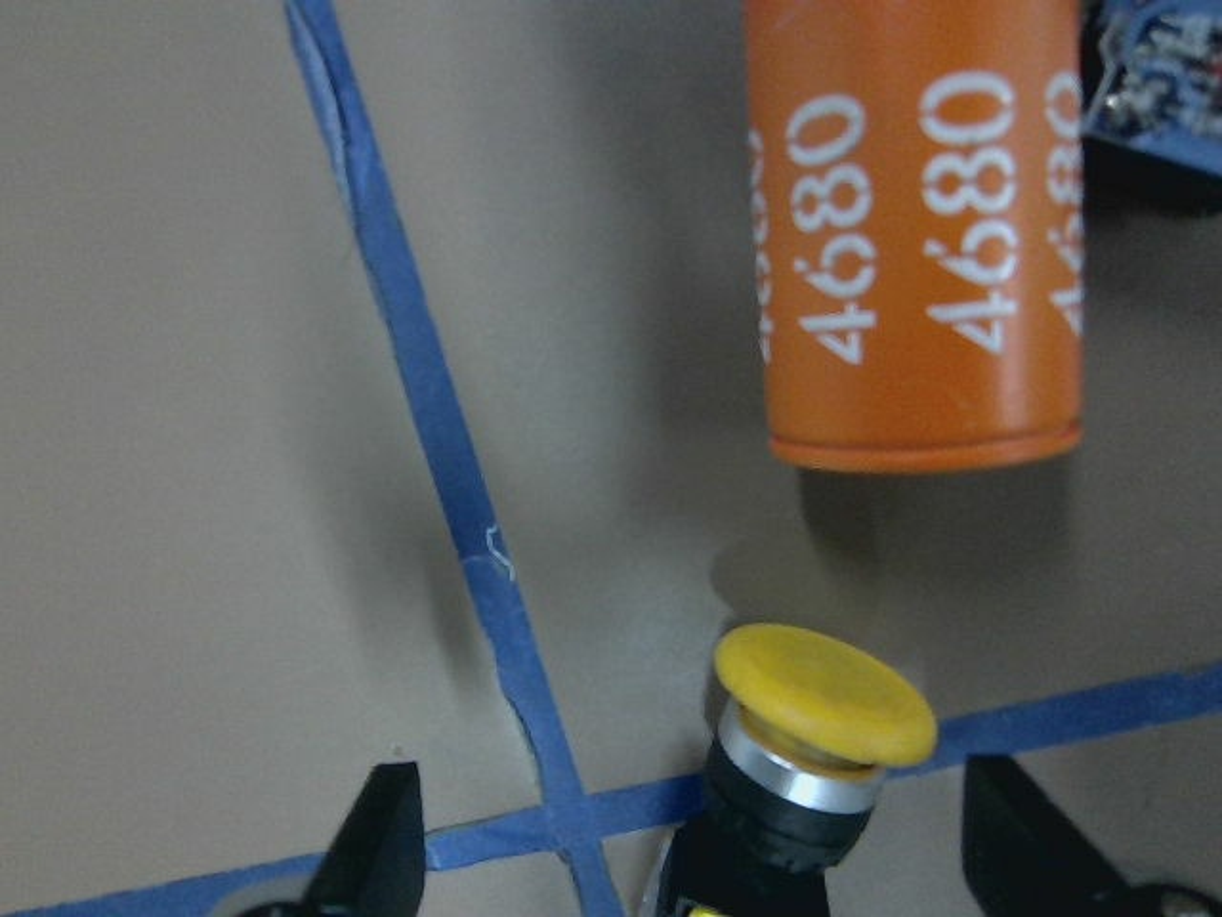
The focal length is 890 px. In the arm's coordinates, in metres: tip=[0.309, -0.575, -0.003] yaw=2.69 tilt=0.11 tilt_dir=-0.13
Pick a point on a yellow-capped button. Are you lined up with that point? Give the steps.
Yellow-capped button: at (804, 682)
Spot straight below the gripper: (687, 739)
Offset right in the image ~ 0.020 m
Offset up in the image ~ 0.023 m
Image right, in the arm's axes = (cos(yaw), sin(yaw)) = (cos(2.69), sin(2.69)) = (-0.900, 0.436)
Image up, in the arm's axes = (-sin(yaw), cos(yaw)) = (-0.436, -0.900)
Move = offset right * image right + offset up * image up = 0.020 * (-0.900, 0.436) + 0.023 * (-0.436, -0.900) = (-0.028, -0.012) m
Target = tip + move = (0.309, -0.575) + (-0.028, -0.012) = (0.281, -0.587) m
Length of the move = sqrt((-0.028)**2 + (-0.012)**2) = 0.030 m
Lined up (within 0.02 m)? 0.030 >= 0.02, so no
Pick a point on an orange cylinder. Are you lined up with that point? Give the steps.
Orange cylinder: at (913, 138)
Spot straight below the gripper: (687, 739)
Offset right in the image ~ 0.030 m
Offset up in the image ~ 0.103 m
Image right, in the arm's axes = (cos(yaw), sin(yaw)) = (cos(2.69), sin(2.69)) = (-0.900, 0.436)
Image up, in the arm's axes = (-sin(yaw), cos(yaw)) = (-0.436, -0.900)
Move = offset right * image right + offset up * image up = 0.030 * (-0.900, 0.436) + 0.103 * (-0.436, -0.900) = (-0.072, -0.080) m
Target = tip + move = (0.309, -0.575) + (-0.072, -0.080) = (0.237, -0.655) m
Length of the move = sqrt((-0.072)**2 + (-0.080)**2) = 0.108 m
Lined up (within 0.02 m)? 0.108 >= 0.02, so no
